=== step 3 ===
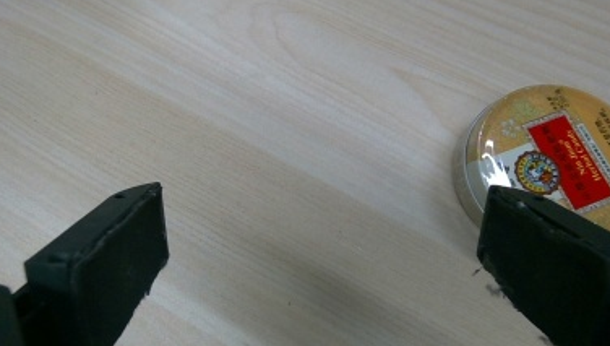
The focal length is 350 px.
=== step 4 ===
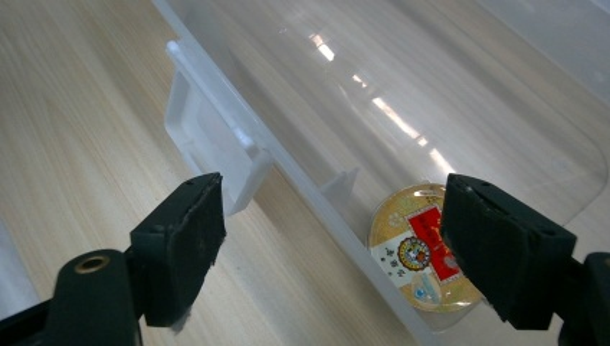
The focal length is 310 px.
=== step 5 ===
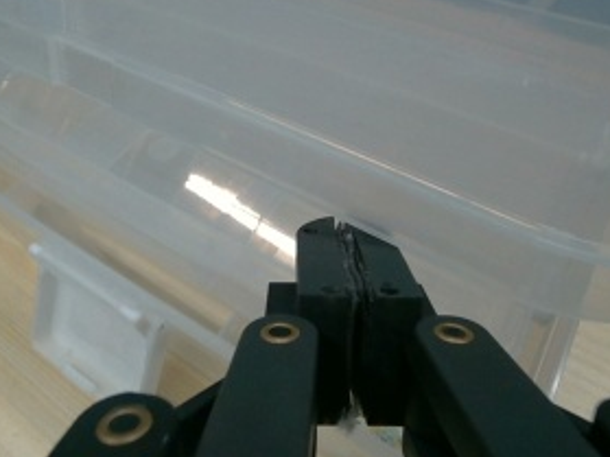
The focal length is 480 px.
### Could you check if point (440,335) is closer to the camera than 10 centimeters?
Yes

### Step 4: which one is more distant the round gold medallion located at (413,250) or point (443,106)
That would be point (443,106).

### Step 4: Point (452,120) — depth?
22.2 centimeters from the camera.

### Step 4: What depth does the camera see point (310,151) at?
It's roughly 22.1 centimeters from the lens.

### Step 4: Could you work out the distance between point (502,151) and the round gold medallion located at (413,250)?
Straight line: 10.5 centimeters.

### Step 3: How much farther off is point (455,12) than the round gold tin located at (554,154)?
Point (455,12) sits 4.7 centimeters further back.

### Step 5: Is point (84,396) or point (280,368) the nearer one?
Point (280,368) is nearer.

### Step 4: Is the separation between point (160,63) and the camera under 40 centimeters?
Yes

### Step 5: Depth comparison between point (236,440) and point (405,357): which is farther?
It's point (405,357).

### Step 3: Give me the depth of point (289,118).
17.3 centimeters from the camera.

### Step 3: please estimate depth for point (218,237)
Point (218,237) sits about 15.5 centimeters away.

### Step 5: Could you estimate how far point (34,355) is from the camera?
26.7 centimeters, roughly.

